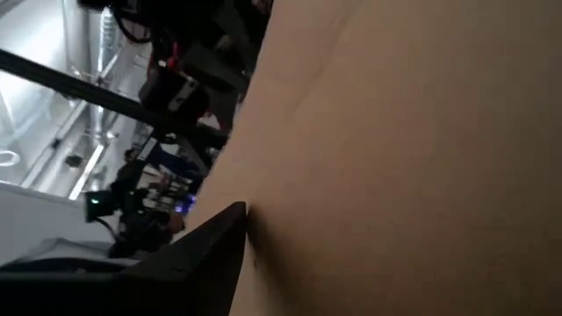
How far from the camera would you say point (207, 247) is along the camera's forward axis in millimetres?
66

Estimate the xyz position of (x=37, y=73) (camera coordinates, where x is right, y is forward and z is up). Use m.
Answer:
(-0.469, 0.534, 0.163)

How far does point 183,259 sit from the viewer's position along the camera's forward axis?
0.198 feet

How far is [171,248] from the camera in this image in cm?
6.6

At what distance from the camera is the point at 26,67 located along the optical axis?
0.530 metres

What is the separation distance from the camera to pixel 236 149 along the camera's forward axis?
0.144m

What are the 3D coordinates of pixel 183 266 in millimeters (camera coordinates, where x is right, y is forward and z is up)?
(-21, 57, -22)

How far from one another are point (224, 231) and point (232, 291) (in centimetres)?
2.3

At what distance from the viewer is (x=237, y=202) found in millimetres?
99

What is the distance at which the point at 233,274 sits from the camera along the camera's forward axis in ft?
0.279

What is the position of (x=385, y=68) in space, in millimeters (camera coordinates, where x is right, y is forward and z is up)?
(35, 97, 31)

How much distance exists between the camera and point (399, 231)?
0.081 metres

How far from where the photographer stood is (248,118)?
0.463 ft
